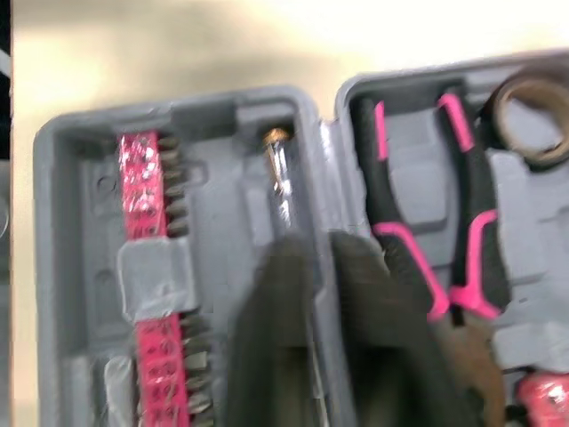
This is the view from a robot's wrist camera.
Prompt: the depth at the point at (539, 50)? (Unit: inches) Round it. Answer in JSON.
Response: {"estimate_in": 6}

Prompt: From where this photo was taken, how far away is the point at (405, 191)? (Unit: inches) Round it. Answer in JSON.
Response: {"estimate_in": 6}

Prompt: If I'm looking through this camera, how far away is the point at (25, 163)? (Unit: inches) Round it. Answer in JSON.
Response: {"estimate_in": 6}

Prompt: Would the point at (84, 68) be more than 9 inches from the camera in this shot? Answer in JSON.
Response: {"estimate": false}

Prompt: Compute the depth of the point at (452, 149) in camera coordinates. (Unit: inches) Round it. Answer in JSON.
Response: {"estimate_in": 6}

